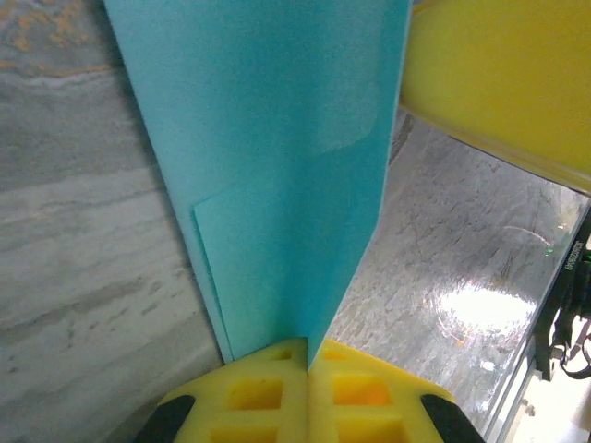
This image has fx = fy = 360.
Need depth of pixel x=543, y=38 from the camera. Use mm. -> 48
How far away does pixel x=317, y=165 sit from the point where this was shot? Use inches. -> 3
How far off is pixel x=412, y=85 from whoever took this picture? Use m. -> 0.06
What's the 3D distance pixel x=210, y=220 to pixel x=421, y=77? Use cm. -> 5
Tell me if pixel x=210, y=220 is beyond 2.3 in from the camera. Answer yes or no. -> Yes.
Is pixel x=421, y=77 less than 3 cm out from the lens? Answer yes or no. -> No.
